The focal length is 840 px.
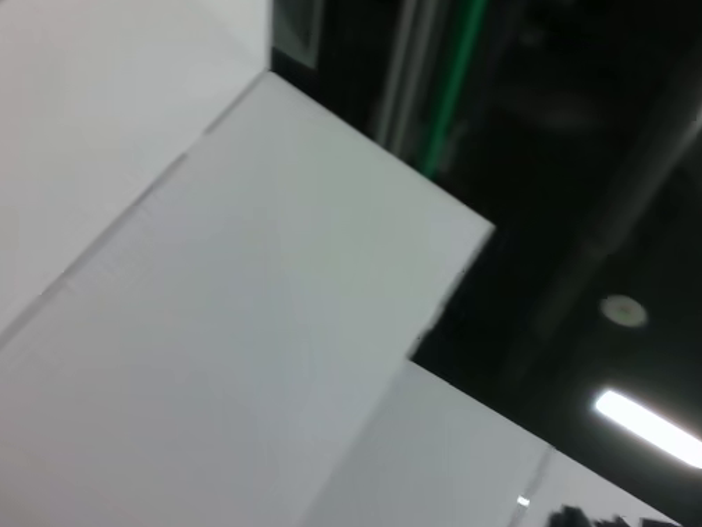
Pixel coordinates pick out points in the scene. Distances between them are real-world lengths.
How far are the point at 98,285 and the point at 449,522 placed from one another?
910 millimetres

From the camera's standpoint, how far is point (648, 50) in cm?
301.5

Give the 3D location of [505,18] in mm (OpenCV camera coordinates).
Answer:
(540, -860, 3027)

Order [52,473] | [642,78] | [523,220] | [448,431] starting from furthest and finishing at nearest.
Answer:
[523,220] > [642,78] > [448,431] > [52,473]

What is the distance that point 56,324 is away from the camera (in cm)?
92.2

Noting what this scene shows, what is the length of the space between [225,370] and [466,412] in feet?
2.818

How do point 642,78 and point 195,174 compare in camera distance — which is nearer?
point 195,174

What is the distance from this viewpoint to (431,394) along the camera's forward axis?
1.729 meters

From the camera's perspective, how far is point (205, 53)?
101.7 cm

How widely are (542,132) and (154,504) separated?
2.894 meters

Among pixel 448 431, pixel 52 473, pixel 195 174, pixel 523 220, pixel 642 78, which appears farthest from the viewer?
pixel 523 220

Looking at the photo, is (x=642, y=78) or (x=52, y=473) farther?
(x=642, y=78)

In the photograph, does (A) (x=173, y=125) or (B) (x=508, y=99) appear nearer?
(A) (x=173, y=125)

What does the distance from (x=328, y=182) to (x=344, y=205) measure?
39 mm

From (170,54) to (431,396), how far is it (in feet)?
3.282

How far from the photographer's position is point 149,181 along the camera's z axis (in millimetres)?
1043

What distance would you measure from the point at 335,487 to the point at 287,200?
0.690 metres

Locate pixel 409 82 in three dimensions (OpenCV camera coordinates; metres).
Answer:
(0.206, -0.640, 3.019)

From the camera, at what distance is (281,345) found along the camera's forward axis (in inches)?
39.98

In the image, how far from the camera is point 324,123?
1.208m

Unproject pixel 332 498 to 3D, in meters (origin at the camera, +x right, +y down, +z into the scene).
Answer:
(-0.034, 0.439, 1.576)

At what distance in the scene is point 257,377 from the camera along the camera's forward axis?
0.982 meters

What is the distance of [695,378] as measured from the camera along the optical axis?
431.6 centimetres
